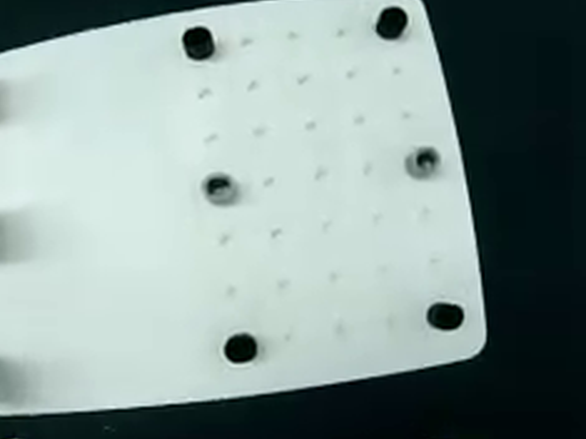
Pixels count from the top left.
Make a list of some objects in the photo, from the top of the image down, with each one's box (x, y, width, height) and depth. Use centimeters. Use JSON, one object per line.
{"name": "black round knob", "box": [377, 7, 32, 33], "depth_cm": 19.1}
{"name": "black round knob", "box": [182, 27, 32, 35], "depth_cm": 19.7}
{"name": "black round knob", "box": [426, 302, 38, 30], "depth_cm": 19.0}

